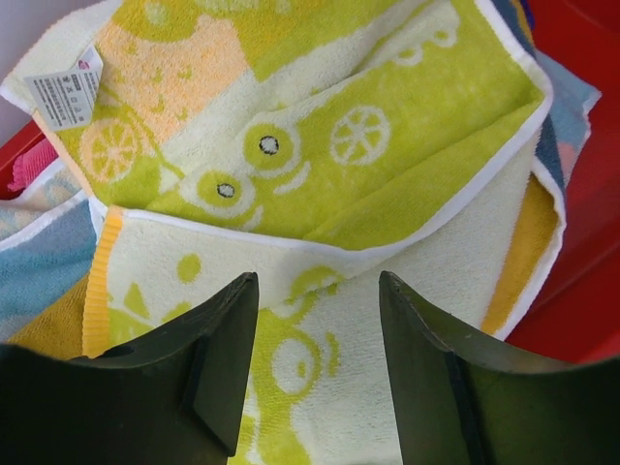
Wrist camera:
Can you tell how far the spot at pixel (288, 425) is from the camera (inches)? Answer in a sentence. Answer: Along the camera's viewing axis, the spot at pixel (288, 425) is 7.1 in out.
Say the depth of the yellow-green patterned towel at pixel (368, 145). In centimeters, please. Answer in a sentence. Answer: The yellow-green patterned towel at pixel (368, 145) has a depth from the camera of 18.6 cm.
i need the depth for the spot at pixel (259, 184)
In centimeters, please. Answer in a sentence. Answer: The camera is separated from the spot at pixel (259, 184) by 19.5 cm.
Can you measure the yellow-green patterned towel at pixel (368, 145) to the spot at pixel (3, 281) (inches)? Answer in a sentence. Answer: distance from the yellow-green patterned towel at pixel (368, 145) to the spot at pixel (3, 281) is roughly 8.6 in
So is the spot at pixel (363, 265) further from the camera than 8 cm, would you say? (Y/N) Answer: Y
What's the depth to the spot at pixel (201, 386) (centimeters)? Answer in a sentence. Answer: The camera sees the spot at pixel (201, 386) at a depth of 8.0 cm.
